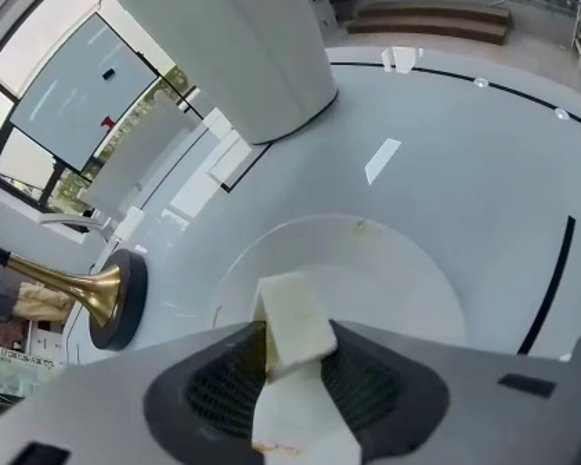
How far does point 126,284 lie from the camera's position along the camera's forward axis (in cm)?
19.2

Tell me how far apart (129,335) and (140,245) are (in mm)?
126

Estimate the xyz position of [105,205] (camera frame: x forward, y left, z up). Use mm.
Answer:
(471, 519, 70)

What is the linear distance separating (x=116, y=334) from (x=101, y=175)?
47.1cm

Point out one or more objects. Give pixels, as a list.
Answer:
- white table (506, 130)
- round white plate (412, 263)
- food (288, 309)

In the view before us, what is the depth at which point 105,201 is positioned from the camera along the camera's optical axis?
465 mm

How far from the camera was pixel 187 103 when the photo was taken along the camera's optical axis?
195.2 cm

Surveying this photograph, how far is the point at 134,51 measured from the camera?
3.968 feet

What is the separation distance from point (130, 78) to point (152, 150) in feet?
5.86

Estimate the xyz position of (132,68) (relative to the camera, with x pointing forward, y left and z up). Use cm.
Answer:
(128.0, 142.2, 145.2)

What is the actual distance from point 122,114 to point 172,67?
0.91m

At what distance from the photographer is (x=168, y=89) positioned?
74.32 inches

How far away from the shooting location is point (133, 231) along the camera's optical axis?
294 millimetres

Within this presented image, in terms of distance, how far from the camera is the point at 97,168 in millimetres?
1848

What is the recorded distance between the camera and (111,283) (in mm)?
198
